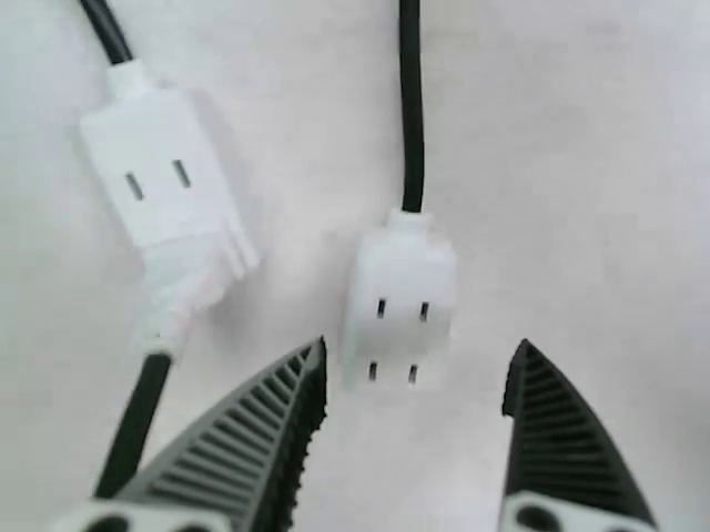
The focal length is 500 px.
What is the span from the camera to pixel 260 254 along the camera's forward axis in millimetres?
148

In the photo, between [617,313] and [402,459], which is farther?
[402,459]

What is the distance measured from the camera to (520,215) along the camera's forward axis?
0.484 feet

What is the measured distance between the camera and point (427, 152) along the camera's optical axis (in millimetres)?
137

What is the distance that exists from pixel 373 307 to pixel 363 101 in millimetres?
58

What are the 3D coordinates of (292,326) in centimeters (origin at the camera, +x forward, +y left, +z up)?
(16.3, 2.1, -1.9)

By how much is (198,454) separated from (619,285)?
0.135 meters

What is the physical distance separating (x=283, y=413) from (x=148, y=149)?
0.242 feet

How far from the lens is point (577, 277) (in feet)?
0.518

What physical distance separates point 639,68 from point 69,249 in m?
0.164

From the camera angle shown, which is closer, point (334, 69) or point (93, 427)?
point (334, 69)

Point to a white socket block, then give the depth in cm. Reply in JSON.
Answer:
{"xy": [394, 300], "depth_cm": 14.6}

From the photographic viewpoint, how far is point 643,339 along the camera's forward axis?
0.171 m

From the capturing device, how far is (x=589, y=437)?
3.56 inches

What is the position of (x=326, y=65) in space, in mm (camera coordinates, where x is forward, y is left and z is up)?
(125, 7, 50)

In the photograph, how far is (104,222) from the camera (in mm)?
143

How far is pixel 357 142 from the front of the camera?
0.443ft

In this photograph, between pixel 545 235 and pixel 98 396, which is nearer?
pixel 545 235
